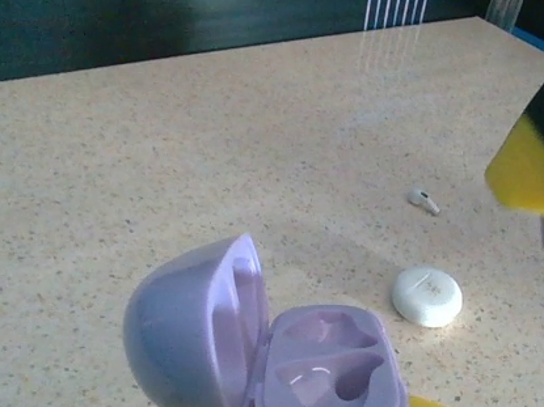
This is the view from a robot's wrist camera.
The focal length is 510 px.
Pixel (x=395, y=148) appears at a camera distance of 52 cm.
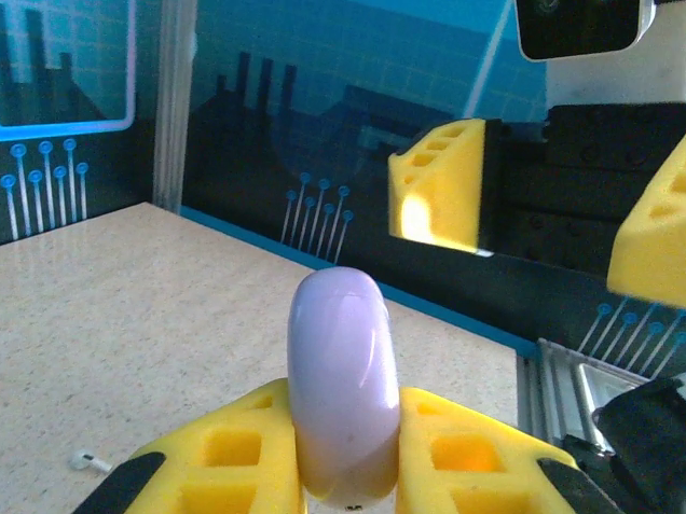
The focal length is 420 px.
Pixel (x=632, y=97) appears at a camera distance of 16 cm.
